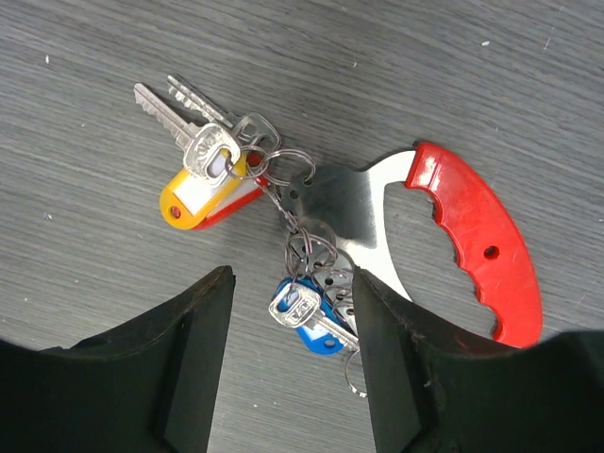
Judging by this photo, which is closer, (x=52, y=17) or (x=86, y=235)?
(x=52, y=17)

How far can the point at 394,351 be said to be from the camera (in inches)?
3.31

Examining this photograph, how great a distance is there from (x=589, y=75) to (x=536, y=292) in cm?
9.5

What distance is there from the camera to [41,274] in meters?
0.19

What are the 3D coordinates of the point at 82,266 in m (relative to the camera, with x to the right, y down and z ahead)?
(-0.107, 0.018, 0.184)

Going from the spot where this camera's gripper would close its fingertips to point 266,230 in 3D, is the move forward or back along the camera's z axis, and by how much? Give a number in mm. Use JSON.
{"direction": "forward", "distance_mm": 23}

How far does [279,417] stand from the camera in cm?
21.4

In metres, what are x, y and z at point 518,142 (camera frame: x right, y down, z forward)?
(0.092, -0.037, 0.152)

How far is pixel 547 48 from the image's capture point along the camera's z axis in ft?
0.46

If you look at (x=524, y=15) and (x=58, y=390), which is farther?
(x=524, y=15)

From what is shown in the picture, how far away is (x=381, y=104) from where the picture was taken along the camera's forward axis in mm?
150

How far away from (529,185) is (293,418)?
17.3cm

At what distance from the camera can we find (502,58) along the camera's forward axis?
0.464 feet

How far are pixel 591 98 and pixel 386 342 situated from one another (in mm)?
135

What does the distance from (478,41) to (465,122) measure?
30 millimetres

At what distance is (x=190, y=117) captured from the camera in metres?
0.16

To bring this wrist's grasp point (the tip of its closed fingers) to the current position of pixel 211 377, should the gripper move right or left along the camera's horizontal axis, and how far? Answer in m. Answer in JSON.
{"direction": "left", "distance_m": 0.023}

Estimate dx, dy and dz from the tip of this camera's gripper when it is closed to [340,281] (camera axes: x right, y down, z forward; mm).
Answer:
(23, 7, 30)

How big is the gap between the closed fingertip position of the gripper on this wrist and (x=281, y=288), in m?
0.03

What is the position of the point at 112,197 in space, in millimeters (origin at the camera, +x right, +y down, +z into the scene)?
(-85, -15, 170)

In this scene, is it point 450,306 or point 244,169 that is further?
point 450,306

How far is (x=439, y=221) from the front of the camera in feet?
0.54

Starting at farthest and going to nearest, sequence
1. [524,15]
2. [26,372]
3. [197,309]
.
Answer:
1. [524,15]
2. [197,309]
3. [26,372]

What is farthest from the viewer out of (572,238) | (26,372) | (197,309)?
(572,238)

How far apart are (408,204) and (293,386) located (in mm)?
118

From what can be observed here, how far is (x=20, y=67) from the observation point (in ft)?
0.50
